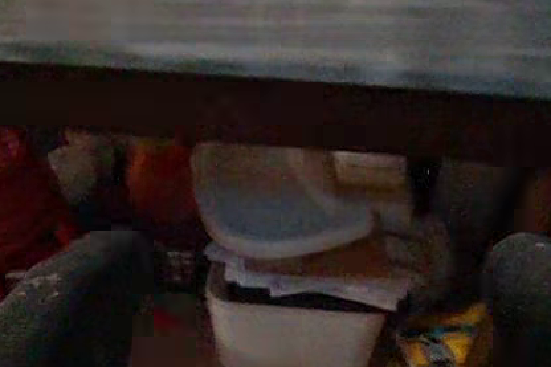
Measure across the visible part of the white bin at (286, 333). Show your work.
Actual span ~ 29.0 cm
Edge pixels: (208, 311), (368, 358)
Apparent span = sqrt((368 - 208)**2 + (358 - 311)**2) = 167 px
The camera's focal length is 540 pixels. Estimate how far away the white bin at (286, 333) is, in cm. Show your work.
Depth = focal length * actual span / apparent span = 540 * 29.0 / 167 = 93.8 cm
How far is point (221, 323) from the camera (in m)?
0.91
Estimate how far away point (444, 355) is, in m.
0.92
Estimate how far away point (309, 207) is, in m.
0.95
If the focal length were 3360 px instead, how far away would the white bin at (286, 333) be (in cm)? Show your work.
Depth = focal length * actual span / apparent span = 3360 * 29.0 / 167 = 583.5 cm
